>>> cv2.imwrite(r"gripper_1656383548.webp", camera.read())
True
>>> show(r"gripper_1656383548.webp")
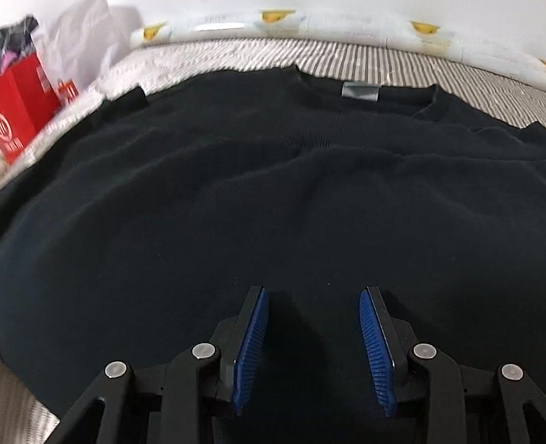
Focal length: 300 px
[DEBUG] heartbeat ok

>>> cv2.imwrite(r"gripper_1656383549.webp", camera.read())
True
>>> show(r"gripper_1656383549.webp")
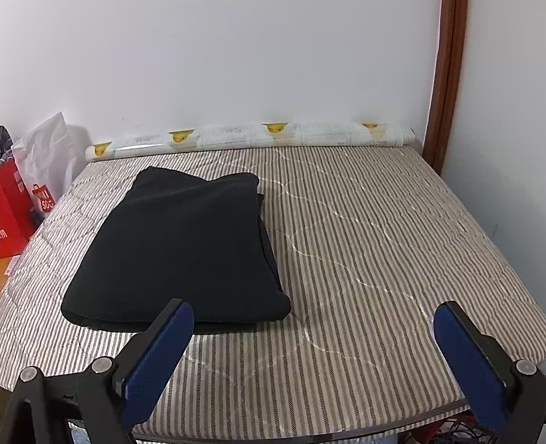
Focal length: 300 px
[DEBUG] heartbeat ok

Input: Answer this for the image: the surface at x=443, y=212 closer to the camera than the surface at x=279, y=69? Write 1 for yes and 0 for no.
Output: 1
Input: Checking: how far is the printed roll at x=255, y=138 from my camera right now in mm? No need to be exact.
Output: 741
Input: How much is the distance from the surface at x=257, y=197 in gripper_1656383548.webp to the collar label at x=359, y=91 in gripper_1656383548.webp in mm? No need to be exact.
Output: 160
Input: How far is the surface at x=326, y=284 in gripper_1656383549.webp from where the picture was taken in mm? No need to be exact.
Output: 415
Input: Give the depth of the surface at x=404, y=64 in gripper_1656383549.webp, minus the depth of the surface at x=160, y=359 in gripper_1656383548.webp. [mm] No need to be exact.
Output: 568
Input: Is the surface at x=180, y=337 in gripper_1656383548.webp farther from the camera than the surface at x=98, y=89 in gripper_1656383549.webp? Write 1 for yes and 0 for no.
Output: 0
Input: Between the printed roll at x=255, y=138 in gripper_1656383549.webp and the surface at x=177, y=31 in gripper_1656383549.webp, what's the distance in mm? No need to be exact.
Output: 352
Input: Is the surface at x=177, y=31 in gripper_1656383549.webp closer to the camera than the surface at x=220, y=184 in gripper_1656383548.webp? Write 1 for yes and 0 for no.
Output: 0
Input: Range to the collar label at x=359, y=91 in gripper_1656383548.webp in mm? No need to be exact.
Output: 252
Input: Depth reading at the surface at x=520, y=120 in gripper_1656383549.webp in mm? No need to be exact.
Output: 454
